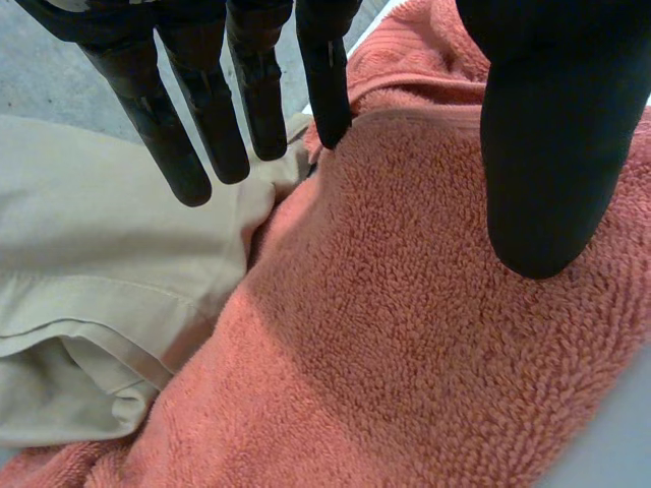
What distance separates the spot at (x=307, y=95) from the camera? 53.8 cm.
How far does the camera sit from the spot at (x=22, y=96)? 41.5 cm.
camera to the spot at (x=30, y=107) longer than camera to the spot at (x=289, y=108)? No.
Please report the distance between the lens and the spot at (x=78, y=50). 42.8 cm.
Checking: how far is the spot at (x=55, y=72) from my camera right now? 42.3 cm.
